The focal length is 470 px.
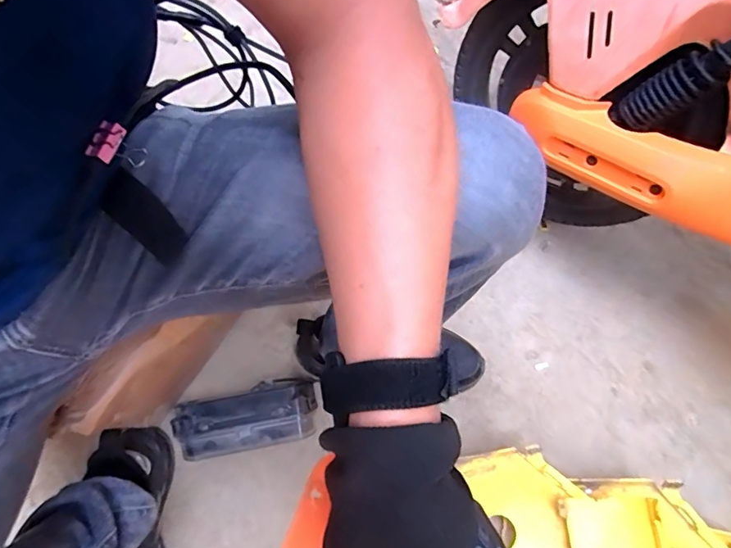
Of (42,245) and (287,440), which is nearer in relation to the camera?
(42,245)

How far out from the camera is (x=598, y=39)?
527 millimetres

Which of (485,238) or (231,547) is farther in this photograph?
(231,547)

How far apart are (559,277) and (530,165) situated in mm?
552

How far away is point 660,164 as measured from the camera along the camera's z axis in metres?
0.530

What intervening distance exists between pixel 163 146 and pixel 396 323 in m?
0.250

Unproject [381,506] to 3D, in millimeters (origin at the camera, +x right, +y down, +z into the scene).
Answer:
(6, 93, 190)

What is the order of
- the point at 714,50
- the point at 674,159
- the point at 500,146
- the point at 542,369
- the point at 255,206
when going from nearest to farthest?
the point at 500,146 < the point at 255,206 < the point at 714,50 < the point at 674,159 < the point at 542,369

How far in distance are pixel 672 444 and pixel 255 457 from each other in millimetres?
596

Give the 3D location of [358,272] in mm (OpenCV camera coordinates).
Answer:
(-3, -1, 213)

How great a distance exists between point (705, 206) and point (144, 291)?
58.4 cm

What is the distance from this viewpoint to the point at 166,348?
1.783ft

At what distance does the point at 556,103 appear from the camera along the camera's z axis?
57.4 centimetres

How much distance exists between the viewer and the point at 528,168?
285 mm

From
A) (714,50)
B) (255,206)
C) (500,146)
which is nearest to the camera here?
(500,146)

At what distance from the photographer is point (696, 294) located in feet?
2.545

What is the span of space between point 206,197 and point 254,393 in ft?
1.205

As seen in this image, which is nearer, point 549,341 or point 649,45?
point 649,45

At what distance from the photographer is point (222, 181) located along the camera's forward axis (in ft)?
1.116

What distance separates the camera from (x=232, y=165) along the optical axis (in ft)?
1.095

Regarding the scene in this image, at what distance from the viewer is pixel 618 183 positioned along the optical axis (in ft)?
1.857

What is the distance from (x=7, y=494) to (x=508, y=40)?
77.6 centimetres

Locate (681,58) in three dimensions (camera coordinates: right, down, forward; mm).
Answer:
(327, -223, 485)
